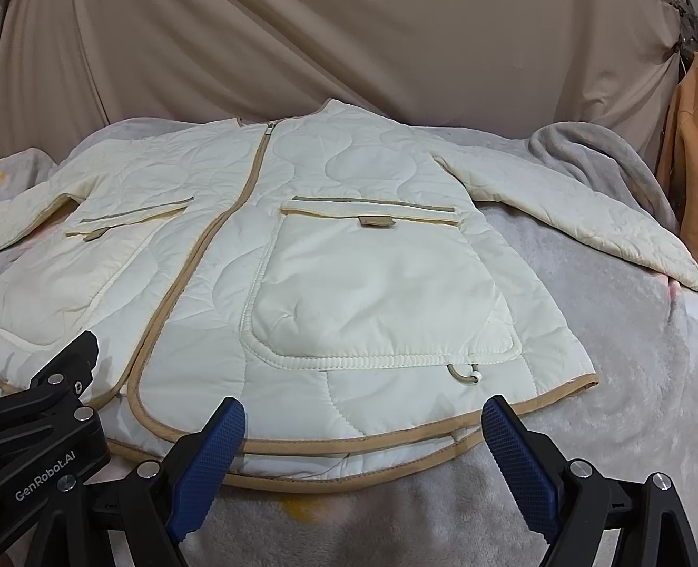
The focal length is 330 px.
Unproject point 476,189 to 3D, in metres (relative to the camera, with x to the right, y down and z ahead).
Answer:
(0.144, -0.110, 0.339)

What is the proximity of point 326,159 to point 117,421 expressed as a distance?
0.346m

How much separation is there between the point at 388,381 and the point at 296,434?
1.88 inches

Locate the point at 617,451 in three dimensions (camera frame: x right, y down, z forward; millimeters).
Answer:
(153, 92, 116)

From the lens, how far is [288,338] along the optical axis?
153mm

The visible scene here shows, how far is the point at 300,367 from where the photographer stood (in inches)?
5.66

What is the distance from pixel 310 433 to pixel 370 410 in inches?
1.08

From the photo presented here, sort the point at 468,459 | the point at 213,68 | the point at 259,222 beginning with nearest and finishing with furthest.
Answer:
the point at 468,459 → the point at 259,222 → the point at 213,68

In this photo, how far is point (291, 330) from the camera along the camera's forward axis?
0.156m

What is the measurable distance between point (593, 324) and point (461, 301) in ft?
0.434

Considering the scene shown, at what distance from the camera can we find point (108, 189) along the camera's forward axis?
38.4cm

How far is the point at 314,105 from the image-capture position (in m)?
0.546

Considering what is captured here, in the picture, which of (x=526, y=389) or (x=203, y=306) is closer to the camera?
(x=526, y=389)

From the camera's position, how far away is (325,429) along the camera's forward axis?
0.393ft

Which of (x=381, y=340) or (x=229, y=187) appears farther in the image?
(x=229, y=187)

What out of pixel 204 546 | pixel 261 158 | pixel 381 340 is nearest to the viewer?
pixel 204 546

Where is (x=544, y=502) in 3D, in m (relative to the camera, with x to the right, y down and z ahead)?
(0.048, 0.053, 0.054)

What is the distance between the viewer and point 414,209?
0.265m

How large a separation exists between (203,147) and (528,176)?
50.3cm

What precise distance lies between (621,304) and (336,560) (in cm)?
31.1

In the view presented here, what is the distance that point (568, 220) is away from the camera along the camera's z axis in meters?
0.310

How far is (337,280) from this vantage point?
18.8 cm
